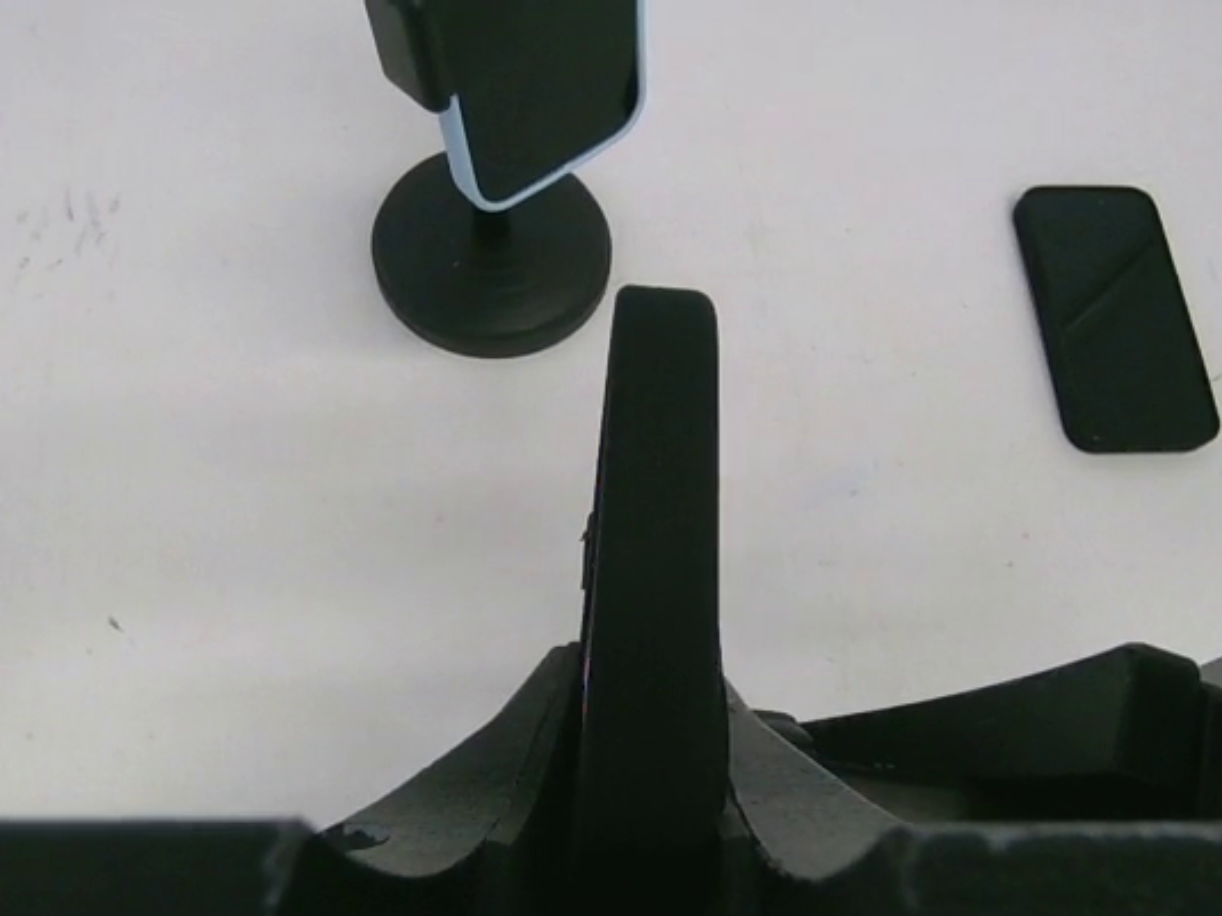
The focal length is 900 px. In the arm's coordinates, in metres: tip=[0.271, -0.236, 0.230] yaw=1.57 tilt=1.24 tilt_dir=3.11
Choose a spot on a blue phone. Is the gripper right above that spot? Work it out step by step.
Blue phone: at (531, 94)
Spot straight below the gripper: (627, 665)
Offset right in the picture ≈ -0.025 m
Offset up in the picture ≈ 0.195 m
Picture right, in the arm's axes = (cos(yaw), sin(yaw)) = (cos(1.57), sin(1.57)) = (0.001, 1.000)
Picture up, in the arm's axes = (-sin(yaw), cos(yaw)) = (-1.000, 0.001)
Move = offset right × picture right + offset up × picture up = -0.025 × (0.001, 1.000) + 0.195 × (-1.000, 0.001) = (-0.195, -0.025) m
Target = tip + move = (0.271, -0.236) + (-0.195, -0.025) = (0.076, -0.261) m
Length of the move = √((-0.195)² + (-0.025)²) = 0.197 m
Lined up (within 0.02 m)? 0.197 ≥ 0.02, so no
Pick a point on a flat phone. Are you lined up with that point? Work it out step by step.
Flat phone: at (1113, 316)
Spot straight below the gripper: (627, 665)
Offset right in the picture ≈ 0.260 m
Offset up in the picture ≈ 0.235 m
Picture right, in the arm's axes = (cos(yaw), sin(yaw)) = (cos(1.57), sin(1.57)) = (0.001, 1.000)
Picture up, in the arm's axes = (-sin(yaw), cos(yaw)) = (-1.000, 0.001)
Move = offset right × picture right + offset up × picture up = 0.260 × (0.001, 1.000) + 0.235 × (-1.000, 0.001) = (-0.235, 0.260) m
Target = tip + move = (0.271, -0.236) + (-0.235, 0.260) = (0.036, 0.024) m
Length of the move = √((-0.235)² + 0.260²) = 0.350 m
Lined up (within 0.02 m)? 0.350 ≥ 0.02, so no
